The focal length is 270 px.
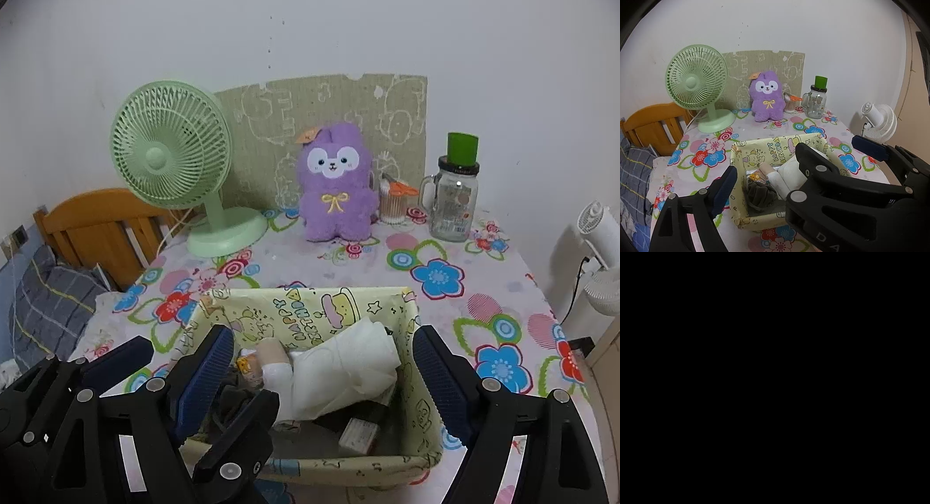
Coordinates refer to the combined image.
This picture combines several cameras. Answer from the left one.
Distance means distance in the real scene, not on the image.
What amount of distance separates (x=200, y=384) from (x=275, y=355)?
163 millimetres

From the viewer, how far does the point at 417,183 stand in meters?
0.528

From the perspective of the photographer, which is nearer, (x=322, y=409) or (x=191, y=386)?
(x=191, y=386)

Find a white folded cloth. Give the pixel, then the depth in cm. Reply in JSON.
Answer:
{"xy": [351, 364], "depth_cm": 18.2}

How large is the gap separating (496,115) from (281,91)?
0.441 m

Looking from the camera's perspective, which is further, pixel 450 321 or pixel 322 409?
pixel 450 321

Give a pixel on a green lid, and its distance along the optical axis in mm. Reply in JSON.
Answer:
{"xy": [462, 148], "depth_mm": 346}

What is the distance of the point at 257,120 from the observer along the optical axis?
19.91 inches

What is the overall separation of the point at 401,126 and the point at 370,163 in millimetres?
111

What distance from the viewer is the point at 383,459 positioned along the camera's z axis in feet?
0.374

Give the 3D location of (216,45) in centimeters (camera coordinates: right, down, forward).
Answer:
(-19.8, -42.4, 41.3)

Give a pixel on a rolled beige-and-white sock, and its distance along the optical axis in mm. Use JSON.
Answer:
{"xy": [269, 357], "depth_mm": 233}

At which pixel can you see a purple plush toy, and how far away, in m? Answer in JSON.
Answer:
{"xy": [335, 189], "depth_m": 0.440}

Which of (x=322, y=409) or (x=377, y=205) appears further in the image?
(x=377, y=205)

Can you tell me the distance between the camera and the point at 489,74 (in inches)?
14.17

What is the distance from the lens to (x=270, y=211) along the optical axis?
60.3cm

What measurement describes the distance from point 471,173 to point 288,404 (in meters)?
0.399

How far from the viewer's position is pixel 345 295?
230mm

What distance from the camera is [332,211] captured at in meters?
0.445

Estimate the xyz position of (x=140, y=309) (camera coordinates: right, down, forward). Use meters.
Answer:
(-0.282, 0.094, 0.378)

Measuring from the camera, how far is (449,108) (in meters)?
0.426

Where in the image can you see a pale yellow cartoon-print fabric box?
(408, 434)

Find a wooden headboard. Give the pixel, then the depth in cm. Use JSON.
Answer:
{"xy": [95, 229], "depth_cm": 71.2}
